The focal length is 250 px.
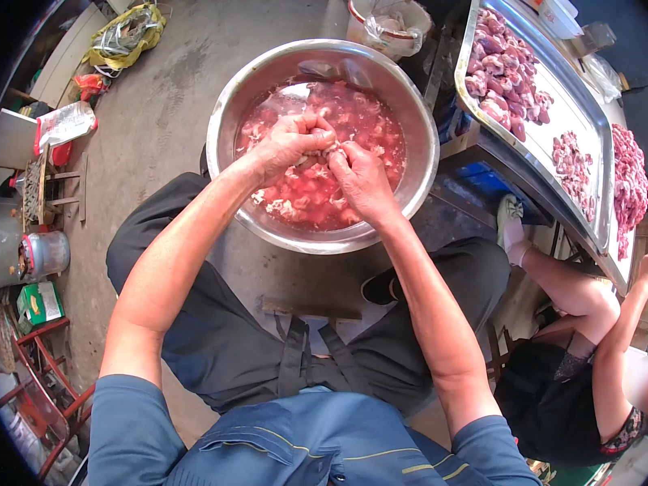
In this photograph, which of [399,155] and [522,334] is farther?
[522,334]

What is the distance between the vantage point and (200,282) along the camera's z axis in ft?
1.061

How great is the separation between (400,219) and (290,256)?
0.478 meters

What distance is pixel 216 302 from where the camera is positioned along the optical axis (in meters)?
0.329

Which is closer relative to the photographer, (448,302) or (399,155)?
(448,302)

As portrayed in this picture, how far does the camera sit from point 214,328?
311 mm

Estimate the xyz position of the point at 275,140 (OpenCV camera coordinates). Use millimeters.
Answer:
(-58, -119, 269)

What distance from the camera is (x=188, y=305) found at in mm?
297

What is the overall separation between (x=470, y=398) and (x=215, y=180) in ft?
1.263

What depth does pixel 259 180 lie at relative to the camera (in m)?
0.287

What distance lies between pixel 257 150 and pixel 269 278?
509 millimetres

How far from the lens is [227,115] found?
35.4 centimetres

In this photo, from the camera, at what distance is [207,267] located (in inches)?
13.66

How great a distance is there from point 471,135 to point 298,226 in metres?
0.307

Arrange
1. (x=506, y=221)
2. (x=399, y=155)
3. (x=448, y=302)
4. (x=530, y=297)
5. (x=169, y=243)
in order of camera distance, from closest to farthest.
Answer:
1. (x=169, y=243)
2. (x=448, y=302)
3. (x=399, y=155)
4. (x=506, y=221)
5. (x=530, y=297)

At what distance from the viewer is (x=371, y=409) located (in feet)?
0.857

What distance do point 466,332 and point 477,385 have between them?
72 mm

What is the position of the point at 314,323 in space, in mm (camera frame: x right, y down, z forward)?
(-27, 229, 681)

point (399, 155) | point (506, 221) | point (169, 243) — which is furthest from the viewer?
point (506, 221)

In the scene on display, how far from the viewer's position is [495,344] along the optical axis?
2.441 feet

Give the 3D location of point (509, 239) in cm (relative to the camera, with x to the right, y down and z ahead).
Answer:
(56.0, -1.5, 60.3)

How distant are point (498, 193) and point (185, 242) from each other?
2.913 feet

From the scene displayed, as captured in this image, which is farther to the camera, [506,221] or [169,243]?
[506,221]
